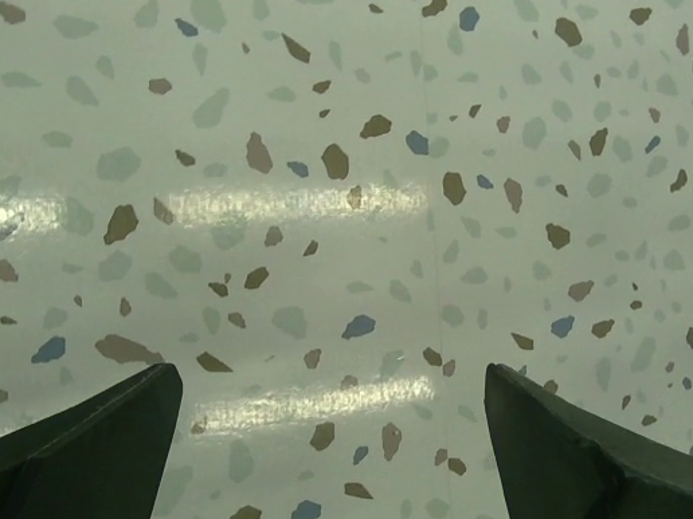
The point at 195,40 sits 260 millimetres from the camera.
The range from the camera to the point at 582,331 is 327 millimetres.
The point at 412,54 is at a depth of 295 millimetres.
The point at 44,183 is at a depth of 238 millimetres.
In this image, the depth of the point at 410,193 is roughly 293 millimetres.
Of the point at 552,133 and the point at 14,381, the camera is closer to the point at 14,381.
